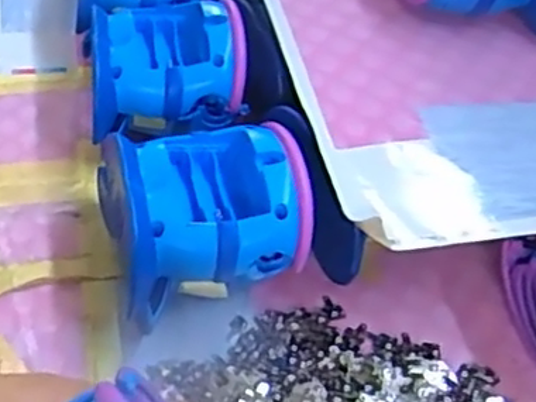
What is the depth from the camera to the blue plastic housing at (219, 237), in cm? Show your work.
Edge pixels: (103, 218), (314, 218)
Physical size across the view ≈ 10.2 cm
Size in the image = 314 - 103 = 211 px
Focal length ≈ 790 px
Distance = focal length × physical size / size in the image = 790 × 10.2 / 211 = 38.2 cm
